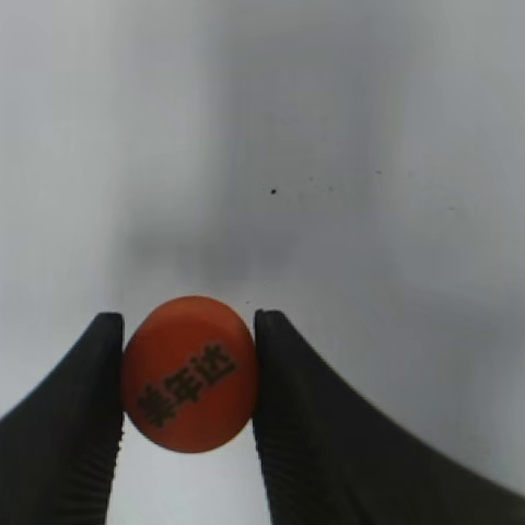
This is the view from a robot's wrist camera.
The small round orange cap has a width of 27 mm.
